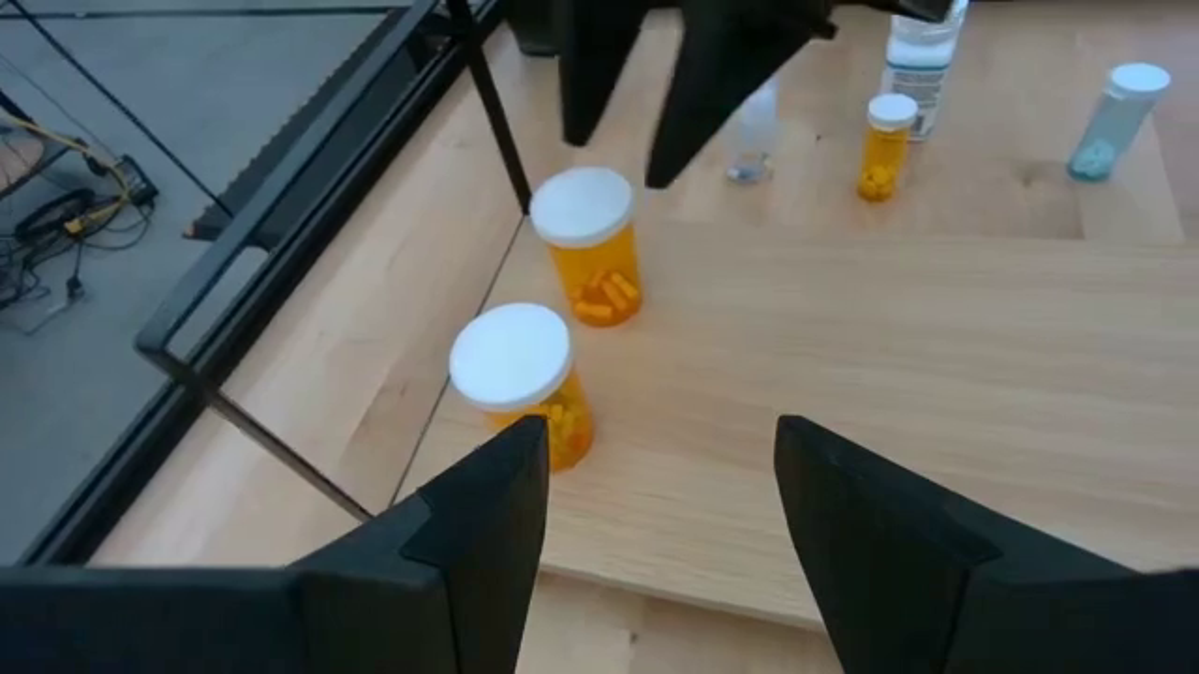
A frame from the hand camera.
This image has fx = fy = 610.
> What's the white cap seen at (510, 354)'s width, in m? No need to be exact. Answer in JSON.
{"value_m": 0.05}
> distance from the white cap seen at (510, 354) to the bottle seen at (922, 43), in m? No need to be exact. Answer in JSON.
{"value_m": 0.32}
